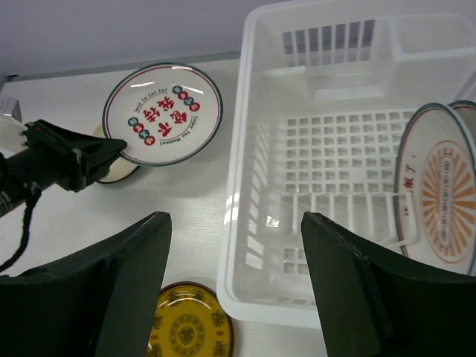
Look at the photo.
Looking at the picture, are the fingertips to the right or to the left of the white dish rack at 253,149? -> left
To line up sideways with the dark yellow-brown plate at 190,327, should the gripper move to the left or to the right? -> left
If the white dish rack at 253,149 were slid to the dark yellow-brown plate at 190,327, which way would it move in the image, down or up? -> down
